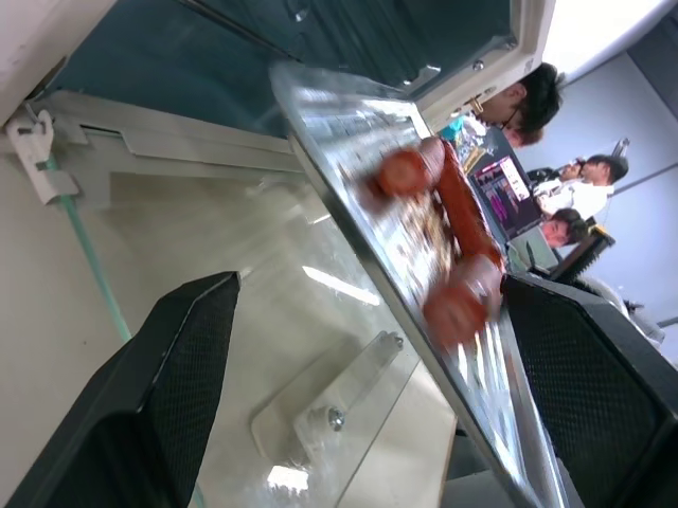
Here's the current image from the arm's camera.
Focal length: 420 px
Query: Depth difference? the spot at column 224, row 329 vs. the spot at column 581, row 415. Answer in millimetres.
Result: 22 mm
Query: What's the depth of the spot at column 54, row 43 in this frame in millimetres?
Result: 103 mm
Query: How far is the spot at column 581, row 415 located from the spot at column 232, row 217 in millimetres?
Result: 187 mm
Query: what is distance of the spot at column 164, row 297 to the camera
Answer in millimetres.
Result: 79 mm
